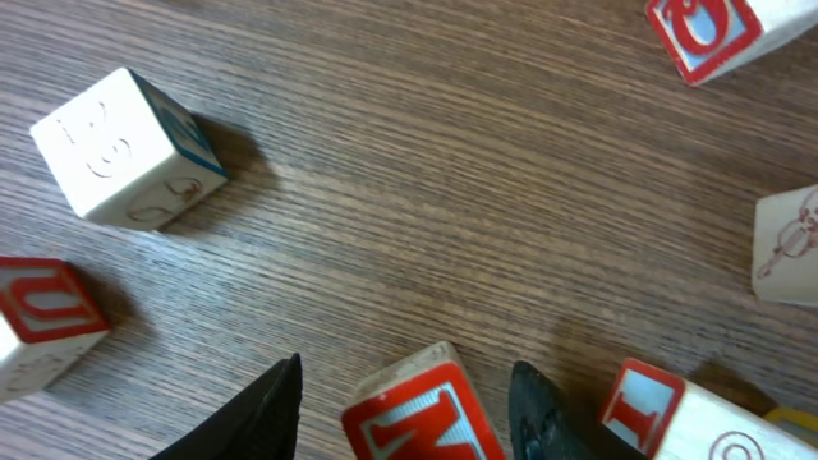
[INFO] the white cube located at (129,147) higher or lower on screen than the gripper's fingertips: higher
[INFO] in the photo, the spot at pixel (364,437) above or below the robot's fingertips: below
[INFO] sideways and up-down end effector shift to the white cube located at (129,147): 2.7 inches left, then 1.8 inches up
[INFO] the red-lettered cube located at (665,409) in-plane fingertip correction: 2.3 inches right, then 0.2 inches down
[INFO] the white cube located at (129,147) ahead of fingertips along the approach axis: 1.2 inches
